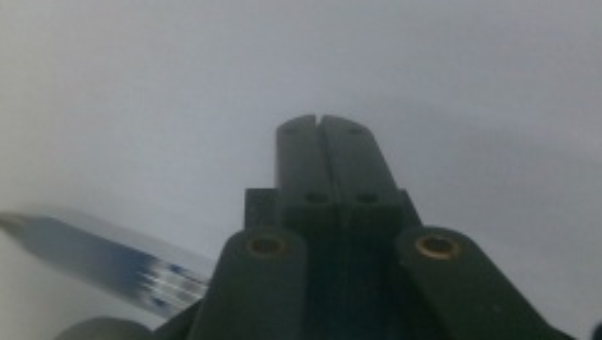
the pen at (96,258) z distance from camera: 14.9cm
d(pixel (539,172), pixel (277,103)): 7.5cm
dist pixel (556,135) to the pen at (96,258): 13.0cm
